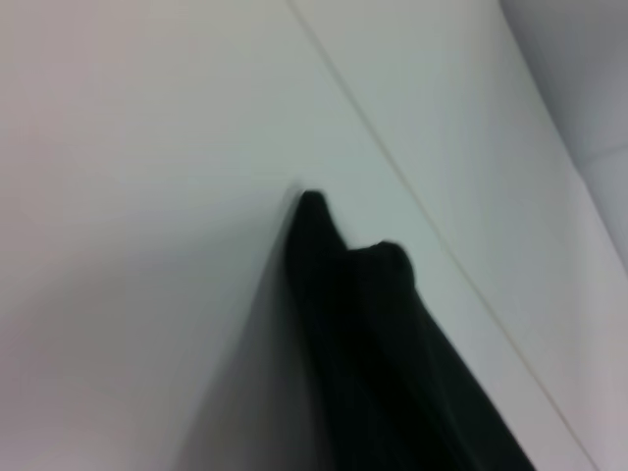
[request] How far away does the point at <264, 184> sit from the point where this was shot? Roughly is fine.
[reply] 0.27m.
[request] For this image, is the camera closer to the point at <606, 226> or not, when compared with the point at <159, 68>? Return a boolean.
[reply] False
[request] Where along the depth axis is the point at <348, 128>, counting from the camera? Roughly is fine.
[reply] 0.35m.
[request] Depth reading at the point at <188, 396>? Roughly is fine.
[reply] 0.20m.
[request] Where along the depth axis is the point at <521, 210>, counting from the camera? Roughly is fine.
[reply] 0.62m.
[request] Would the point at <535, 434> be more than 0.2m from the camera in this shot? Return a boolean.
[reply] True
